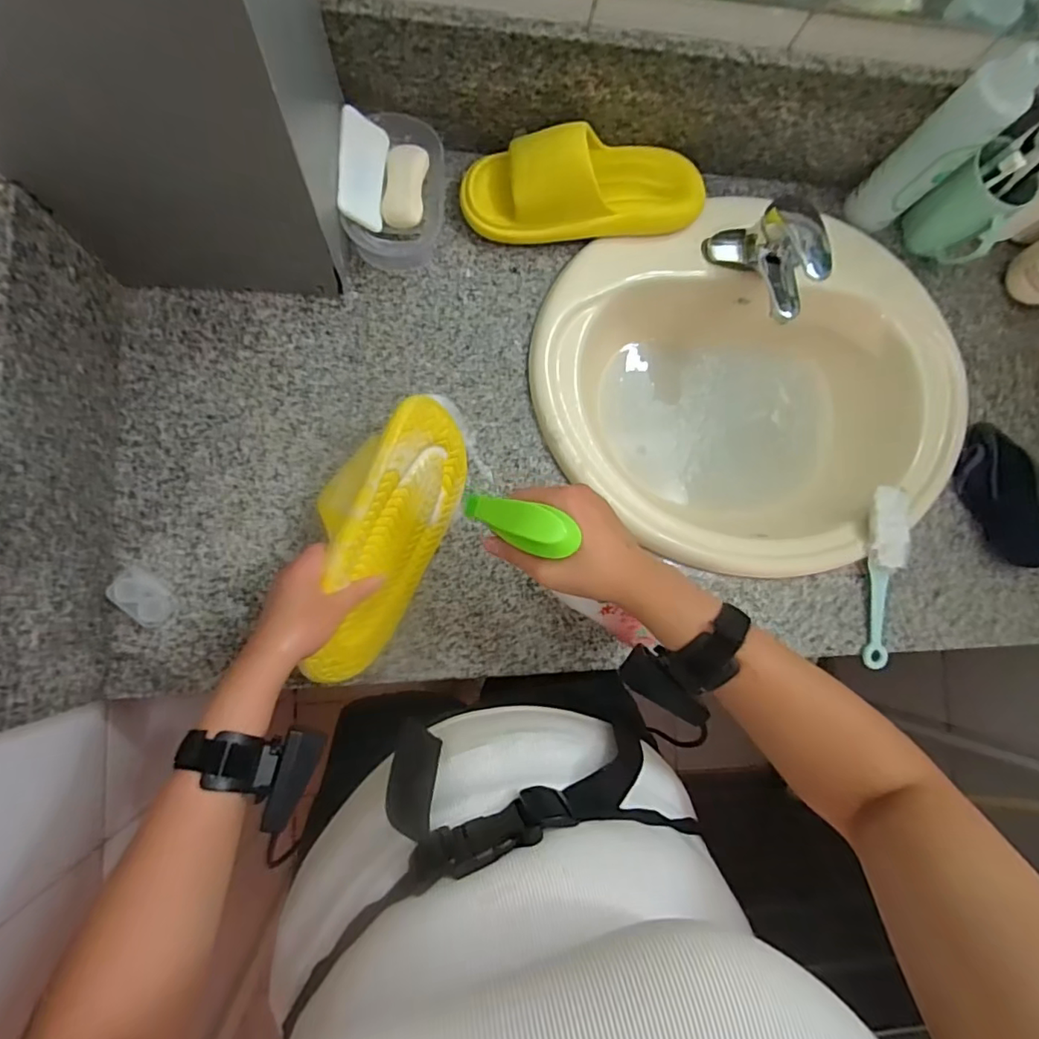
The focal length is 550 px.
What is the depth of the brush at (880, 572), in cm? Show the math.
Edges: (891, 487), (882, 668)
True size parallel to the image plane ~ 20.7 cm
Size in pixels = sqrt((891 - 882)**2 + (668 - 487)**2) = 181 px
Depth = focal length * true size / size in pixels = 550 * 20.7 / 181 = 62.9 cm
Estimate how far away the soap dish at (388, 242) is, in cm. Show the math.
Edges: (418, 119), (379, 269)
True size parallel to the image plane ~ 16.6 cm
Size in pixels = sqrt((418 - 379)**2 + (269 - 119)**2) = 155 px
Depth = focal length * true size / size in pixels = 550 * 16.6 / 155 = 58.9 cm
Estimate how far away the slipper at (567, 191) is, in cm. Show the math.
Edges: (458, 191), (699, 172)
True size parallel to the image plane ~ 26.1 cm
Size in pixels = sqrt((699 - 458)**2 + (191 - 172)**2) = 242 px
Depth = focal length * true size / size in pixels = 550 * 26.1 / 242 = 59.3 cm
